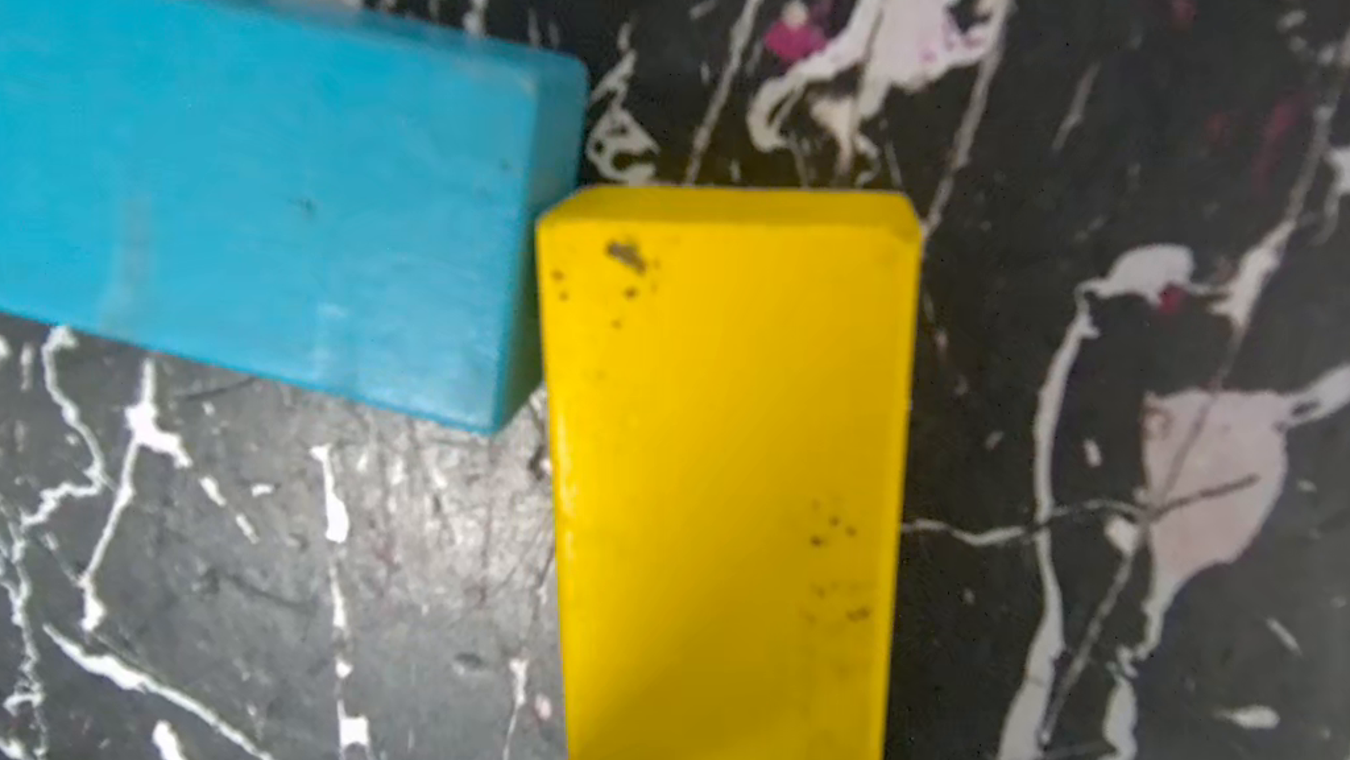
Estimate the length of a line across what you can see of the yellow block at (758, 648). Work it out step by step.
True size: about 2.9 cm
Opposite edges: (560, 644), (888, 651)
Size in pixels = sqrt((888 - 560)^2 + (651 - 644)^2) = 328 px
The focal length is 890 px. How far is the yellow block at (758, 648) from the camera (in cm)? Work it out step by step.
Distance = focal length * true size / size in pixels = 890 * 2.9 / 328 = 7.9 cm
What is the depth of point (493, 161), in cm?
6.9
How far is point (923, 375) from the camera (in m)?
0.09
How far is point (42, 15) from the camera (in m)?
0.07
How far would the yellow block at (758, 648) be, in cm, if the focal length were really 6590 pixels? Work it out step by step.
Distance = focal length * true size / size in pixels = 6590 * 2.9 / 328 = 58.3 cm
